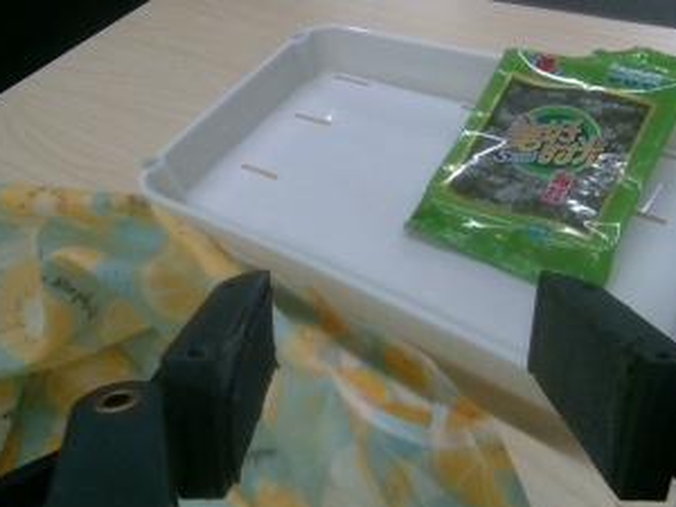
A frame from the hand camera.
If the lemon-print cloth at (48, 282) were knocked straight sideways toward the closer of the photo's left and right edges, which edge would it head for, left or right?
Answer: left
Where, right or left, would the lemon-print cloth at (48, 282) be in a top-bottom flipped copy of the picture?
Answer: left
